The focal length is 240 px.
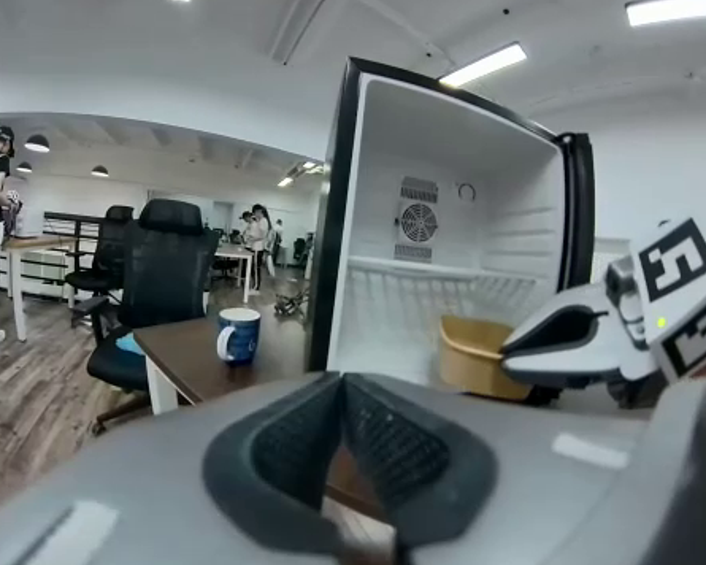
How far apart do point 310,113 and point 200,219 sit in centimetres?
245.9

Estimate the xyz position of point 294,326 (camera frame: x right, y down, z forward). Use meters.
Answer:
(-0.166, 0.127, 0.673)

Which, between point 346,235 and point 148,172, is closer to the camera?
point 346,235

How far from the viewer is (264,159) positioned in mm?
4036

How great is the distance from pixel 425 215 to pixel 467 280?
0.19m

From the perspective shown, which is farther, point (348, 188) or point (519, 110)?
point (519, 110)

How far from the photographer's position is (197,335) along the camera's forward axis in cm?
48.9

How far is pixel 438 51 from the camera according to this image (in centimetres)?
174.3

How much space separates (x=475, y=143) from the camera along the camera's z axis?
36.1 centimetres

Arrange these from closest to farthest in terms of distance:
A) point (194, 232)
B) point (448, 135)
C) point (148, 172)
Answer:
point (448, 135)
point (194, 232)
point (148, 172)

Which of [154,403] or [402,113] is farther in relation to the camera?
[154,403]

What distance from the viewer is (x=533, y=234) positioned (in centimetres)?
39.6

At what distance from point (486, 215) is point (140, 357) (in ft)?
4.33

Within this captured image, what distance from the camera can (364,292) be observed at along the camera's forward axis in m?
0.50

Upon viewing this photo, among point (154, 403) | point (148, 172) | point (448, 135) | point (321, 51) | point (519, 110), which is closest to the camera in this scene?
point (448, 135)

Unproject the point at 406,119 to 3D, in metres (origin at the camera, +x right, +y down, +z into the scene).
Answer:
(0.089, -0.253, 0.323)

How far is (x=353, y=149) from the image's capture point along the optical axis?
0.832 feet

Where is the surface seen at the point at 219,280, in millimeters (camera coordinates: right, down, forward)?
(-2275, -5, 3756)

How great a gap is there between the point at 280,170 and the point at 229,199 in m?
1.12

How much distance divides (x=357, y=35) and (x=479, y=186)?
9.610 ft

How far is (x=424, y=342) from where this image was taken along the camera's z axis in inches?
20.79

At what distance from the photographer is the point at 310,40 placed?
1.97 m

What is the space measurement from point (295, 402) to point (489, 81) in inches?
139.27
